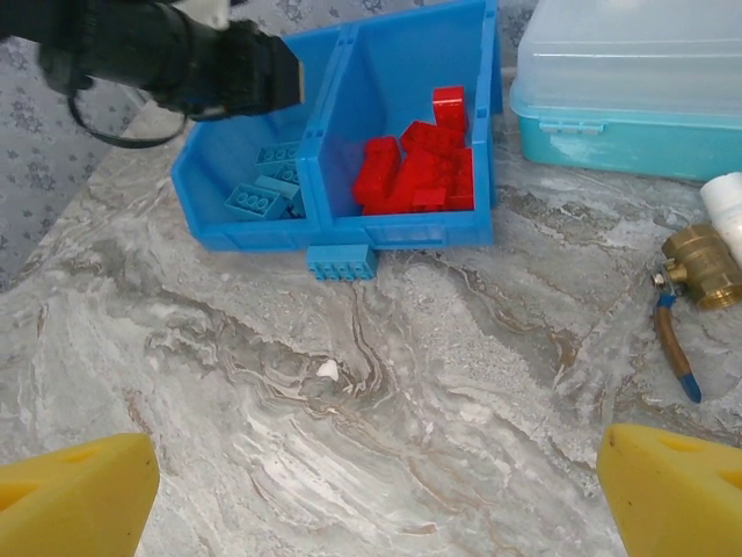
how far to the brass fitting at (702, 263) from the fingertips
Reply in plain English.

Around 33.3 cm to the brass fitting at (702, 263).

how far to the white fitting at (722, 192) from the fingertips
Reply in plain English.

Around 37.8 cm to the white fitting at (722, 192).

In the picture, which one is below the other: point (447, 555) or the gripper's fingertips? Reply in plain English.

Point (447, 555) appears below the gripper's fingertips in the picture.

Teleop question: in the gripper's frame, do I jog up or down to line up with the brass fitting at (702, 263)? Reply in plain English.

In gripper coordinates, the vertical direction toward the brass fitting at (702, 263) is down.

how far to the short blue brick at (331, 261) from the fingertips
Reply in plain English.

Around 34.3 cm to the short blue brick at (331, 261).

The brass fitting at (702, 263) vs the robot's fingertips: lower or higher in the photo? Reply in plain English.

In the photo, the brass fitting at (702, 263) appears higher than the robot's fingertips.

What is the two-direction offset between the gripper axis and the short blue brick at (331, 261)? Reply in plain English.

The sideways and vertical offset from the gripper's axis to the short blue brick at (331, 261) is 3.9 cm to the left and 9.7 cm down.

